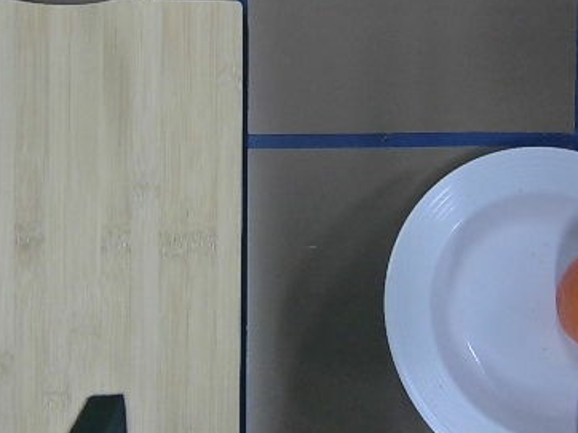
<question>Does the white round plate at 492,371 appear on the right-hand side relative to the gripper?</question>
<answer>Yes.</answer>
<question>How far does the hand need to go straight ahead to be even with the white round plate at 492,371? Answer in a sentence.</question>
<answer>Looking down the gripper's axis, the fingertips are behind the white round plate at 492,371 by 34.1 cm.</answer>
